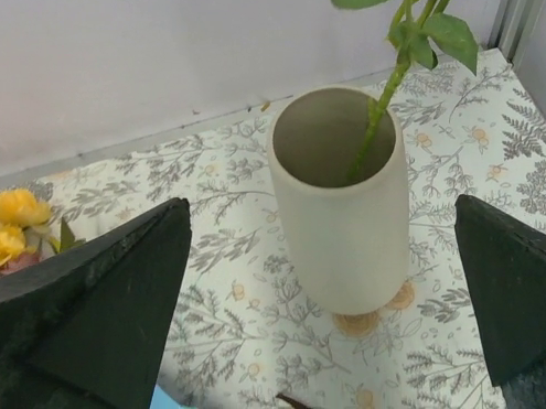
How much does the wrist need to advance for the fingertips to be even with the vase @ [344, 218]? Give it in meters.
0.052 meters
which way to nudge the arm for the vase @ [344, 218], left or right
Right
